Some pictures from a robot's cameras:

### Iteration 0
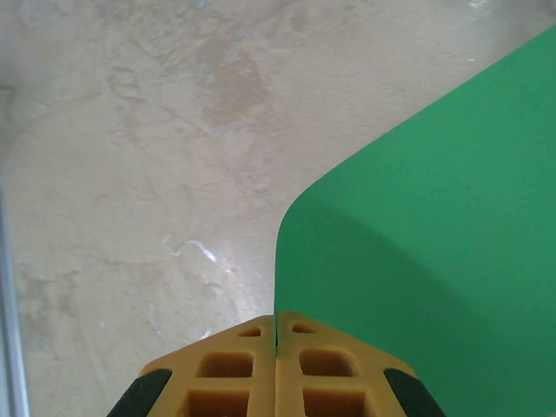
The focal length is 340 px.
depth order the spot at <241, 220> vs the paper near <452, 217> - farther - The spot at <241, 220>.
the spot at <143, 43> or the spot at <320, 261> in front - The spot at <320, 261>.
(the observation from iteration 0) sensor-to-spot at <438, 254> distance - 120 mm.

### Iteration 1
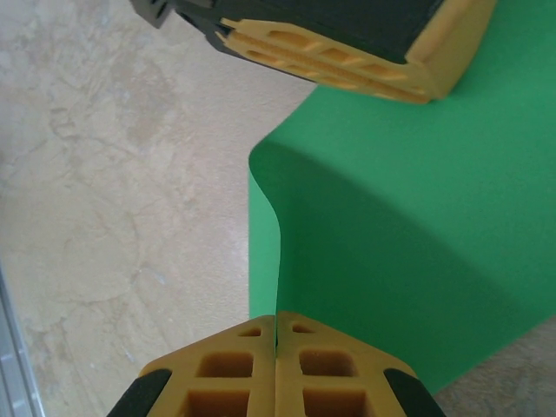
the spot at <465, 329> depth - 95 mm.
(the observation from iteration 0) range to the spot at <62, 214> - 233 mm.
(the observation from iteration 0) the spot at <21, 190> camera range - 261 mm.
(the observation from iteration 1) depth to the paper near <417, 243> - 103 mm.
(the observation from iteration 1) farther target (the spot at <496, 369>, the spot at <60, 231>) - The spot at <60, 231>.
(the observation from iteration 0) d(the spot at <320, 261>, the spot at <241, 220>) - 53 mm.
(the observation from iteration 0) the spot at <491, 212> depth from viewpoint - 117 mm.
